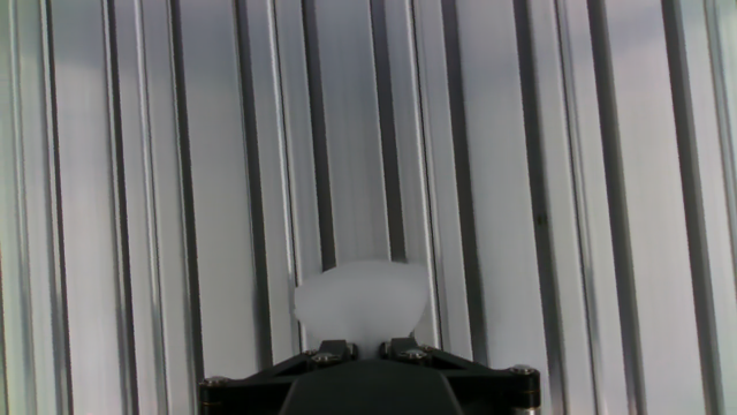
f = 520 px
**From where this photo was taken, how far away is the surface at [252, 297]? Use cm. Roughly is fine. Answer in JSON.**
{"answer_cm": 30}

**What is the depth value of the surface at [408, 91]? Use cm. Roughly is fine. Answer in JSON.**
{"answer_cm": 29}

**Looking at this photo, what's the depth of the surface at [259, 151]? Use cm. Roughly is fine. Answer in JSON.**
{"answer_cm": 30}

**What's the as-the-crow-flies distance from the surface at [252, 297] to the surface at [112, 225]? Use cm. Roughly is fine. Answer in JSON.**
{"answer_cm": 9}

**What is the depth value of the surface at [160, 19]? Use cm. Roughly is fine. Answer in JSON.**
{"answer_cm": 31}

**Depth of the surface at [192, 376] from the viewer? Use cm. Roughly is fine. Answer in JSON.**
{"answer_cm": 30}

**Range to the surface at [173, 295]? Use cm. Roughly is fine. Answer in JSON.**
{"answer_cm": 30}

